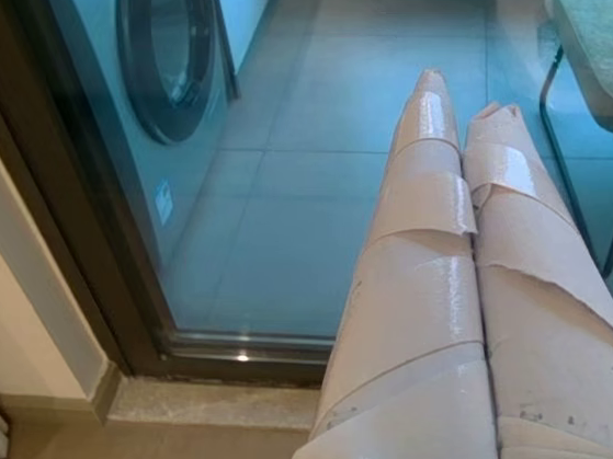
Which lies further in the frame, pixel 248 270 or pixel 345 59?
pixel 248 270

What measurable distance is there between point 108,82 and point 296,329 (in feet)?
1.99

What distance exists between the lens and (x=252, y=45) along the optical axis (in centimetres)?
91.5

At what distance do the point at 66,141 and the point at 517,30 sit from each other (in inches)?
24.85

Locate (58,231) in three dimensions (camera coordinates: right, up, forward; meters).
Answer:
(-0.386, -0.003, 1.182)

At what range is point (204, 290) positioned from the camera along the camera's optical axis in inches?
53.06

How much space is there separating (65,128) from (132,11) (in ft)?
0.67

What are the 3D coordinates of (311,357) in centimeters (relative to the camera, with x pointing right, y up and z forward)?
(1.7, -25.0, 140.6)

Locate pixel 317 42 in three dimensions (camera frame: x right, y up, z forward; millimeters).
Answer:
(16, 236, 892)

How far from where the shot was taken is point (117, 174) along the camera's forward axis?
1122mm

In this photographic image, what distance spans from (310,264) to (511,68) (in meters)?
0.52

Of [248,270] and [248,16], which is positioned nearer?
[248,16]

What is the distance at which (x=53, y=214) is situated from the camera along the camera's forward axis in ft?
3.79

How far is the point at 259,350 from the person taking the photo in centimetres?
143.6

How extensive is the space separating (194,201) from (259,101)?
24.9 centimetres

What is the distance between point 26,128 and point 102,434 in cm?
70.8

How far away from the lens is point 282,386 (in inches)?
57.35

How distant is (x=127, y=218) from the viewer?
118.4 centimetres

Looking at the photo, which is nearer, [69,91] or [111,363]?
[69,91]

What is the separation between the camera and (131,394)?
4.968 feet

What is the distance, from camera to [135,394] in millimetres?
1512
